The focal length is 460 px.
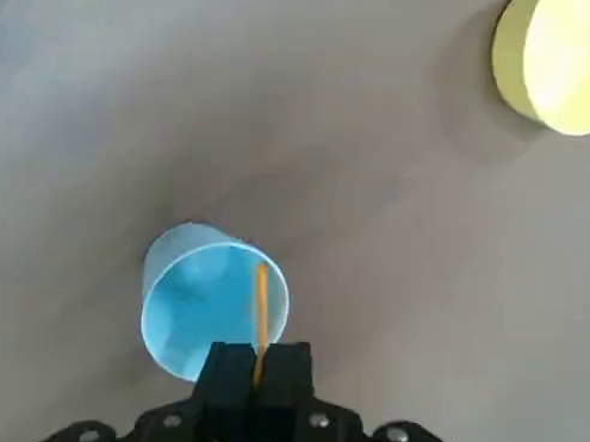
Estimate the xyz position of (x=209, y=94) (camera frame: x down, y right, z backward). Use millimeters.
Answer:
(-77, -52, -280)

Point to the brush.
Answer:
[261, 317]

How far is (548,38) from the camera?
0.344 meters

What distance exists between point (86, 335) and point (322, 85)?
0.738 feet

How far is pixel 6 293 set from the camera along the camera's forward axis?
276 mm

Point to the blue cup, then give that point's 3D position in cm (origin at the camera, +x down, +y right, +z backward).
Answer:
(213, 304), at (5.5, -5.3, -30.0)

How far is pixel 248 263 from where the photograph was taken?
0.958ft

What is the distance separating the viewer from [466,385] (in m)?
0.431

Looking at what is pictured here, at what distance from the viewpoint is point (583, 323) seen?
0.459m

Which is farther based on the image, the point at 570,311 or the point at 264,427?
the point at 570,311

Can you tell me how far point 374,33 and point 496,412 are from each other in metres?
0.381

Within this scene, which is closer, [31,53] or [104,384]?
[31,53]

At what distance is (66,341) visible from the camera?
0.296 metres

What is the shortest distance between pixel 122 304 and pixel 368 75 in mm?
223

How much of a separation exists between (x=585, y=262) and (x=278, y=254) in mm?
305

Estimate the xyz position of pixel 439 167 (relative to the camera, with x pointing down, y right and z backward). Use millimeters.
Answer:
(-40, 109, -348)

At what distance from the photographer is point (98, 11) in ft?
0.814

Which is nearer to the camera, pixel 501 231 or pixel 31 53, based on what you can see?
pixel 31 53

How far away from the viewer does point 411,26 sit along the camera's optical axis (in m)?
0.309
